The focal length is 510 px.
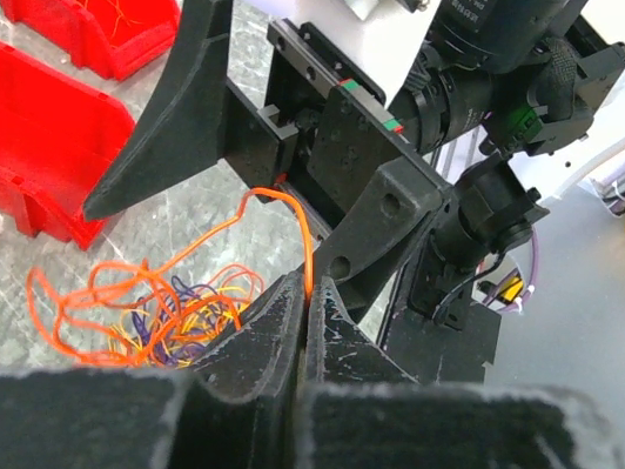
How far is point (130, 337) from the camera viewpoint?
0.434 metres

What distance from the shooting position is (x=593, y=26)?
301 mm

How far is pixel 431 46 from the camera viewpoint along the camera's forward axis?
234 mm

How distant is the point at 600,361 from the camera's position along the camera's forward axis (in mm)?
596

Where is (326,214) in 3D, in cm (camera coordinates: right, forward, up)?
(0.7, 24.9, 1.0)

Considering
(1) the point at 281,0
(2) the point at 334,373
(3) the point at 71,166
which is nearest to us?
(2) the point at 334,373

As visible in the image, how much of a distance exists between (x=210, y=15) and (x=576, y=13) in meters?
0.175

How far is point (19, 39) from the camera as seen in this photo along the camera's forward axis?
557 millimetres

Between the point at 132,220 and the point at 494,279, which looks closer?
the point at 132,220

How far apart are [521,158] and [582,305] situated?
0.906 feet

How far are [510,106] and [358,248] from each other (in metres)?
0.160

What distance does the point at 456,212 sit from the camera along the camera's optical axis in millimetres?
544

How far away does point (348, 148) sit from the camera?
0.195m

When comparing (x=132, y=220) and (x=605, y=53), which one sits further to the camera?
(x=132, y=220)

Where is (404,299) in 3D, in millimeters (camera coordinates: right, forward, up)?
(100, 546, -70)

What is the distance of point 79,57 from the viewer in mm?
548

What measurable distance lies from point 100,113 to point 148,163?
0.264 m

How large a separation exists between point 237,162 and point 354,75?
0.316 ft

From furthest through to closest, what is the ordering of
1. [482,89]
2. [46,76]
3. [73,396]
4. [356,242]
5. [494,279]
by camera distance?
[494,279], [46,76], [482,89], [356,242], [73,396]

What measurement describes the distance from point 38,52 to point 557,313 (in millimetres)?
670

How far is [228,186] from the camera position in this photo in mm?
547

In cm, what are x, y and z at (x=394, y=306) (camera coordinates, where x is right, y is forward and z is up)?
(8.7, 53.8, -7.6)

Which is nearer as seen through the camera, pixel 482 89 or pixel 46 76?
pixel 482 89
